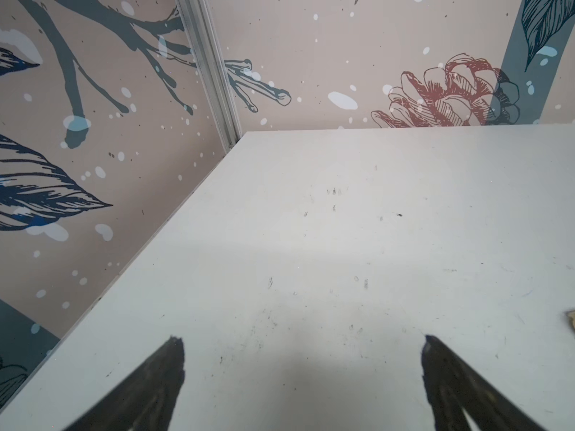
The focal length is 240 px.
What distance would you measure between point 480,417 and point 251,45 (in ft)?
1.902

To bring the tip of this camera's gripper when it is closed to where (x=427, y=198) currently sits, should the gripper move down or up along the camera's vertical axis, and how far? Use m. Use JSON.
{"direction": "up", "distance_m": 0.071}

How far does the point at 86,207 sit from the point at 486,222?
0.495 metres

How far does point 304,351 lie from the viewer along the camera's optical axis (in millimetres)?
205

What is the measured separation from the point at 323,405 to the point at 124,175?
38.1 centimetres

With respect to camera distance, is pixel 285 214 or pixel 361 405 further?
pixel 285 214

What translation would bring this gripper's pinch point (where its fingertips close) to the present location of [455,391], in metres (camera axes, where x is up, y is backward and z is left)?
(-0.003, 0.023, -0.047)

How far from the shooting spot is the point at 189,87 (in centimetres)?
48.7

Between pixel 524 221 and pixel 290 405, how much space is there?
1.012 ft

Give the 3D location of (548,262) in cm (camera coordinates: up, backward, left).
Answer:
(-4.3, -22.2, -25.5)

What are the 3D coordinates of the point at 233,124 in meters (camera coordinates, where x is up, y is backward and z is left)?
(0.207, -0.591, 0.129)

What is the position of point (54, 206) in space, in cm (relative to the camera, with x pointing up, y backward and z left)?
(1.0, -29.7, 26.9)

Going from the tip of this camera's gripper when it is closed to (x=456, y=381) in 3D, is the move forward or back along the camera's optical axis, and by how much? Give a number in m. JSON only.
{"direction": "back", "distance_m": 0.024}

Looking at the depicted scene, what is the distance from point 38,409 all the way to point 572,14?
0.788 meters

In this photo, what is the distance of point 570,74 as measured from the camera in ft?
1.250

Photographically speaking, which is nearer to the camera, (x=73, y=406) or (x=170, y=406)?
(x=170, y=406)

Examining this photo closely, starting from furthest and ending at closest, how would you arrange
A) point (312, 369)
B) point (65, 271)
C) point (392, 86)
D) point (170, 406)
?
1. point (392, 86)
2. point (65, 271)
3. point (312, 369)
4. point (170, 406)

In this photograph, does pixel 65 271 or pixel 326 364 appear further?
pixel 65 271

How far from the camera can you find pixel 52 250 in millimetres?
298

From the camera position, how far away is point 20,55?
0.263 metres

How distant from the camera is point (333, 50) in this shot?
0.456 m

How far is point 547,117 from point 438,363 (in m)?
0.596

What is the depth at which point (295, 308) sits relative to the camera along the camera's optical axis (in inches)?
9.21

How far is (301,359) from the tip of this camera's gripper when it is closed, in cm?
12.1

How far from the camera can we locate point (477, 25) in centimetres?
38.0

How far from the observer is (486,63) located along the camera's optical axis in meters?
0.404

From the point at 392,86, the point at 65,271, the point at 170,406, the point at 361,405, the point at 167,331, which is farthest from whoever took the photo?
the point at 392,86
